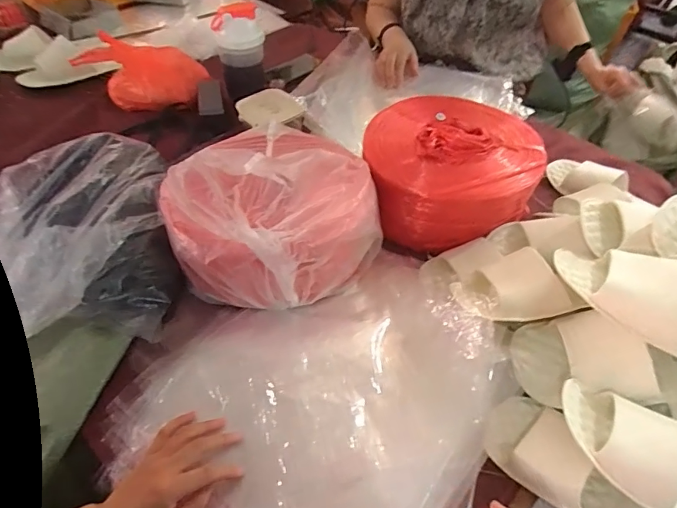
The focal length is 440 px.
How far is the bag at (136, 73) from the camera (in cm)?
95.2
